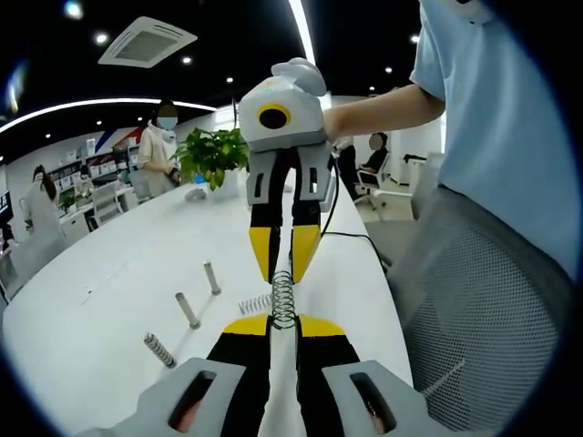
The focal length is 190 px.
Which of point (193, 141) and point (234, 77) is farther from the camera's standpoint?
point (234, 77)

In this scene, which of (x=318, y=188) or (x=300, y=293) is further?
(x=300, y=293)

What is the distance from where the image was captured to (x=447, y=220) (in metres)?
0.193

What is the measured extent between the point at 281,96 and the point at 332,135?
0.098 meters

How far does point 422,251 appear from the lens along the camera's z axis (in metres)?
0.231

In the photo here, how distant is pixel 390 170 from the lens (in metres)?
4.226

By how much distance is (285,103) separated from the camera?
129 mm

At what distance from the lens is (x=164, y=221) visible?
2.019 ft

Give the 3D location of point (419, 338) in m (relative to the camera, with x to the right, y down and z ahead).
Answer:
(0.179, 0.151, 0.180)

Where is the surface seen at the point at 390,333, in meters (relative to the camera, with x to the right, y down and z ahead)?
(0.127, 0.132, 0.184)

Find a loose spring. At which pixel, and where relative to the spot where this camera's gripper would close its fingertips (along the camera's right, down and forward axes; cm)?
(255,302), offset (-4.8, 5.1, 14.4)

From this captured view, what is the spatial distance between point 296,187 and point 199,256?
309 millimetres

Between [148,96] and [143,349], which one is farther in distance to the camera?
[148,96]

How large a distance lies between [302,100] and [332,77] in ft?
16.882

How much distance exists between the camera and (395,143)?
3.761 m

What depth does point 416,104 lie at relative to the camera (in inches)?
8.48

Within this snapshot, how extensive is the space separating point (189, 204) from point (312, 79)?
822 millimetres

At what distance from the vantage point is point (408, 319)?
21.7 cm
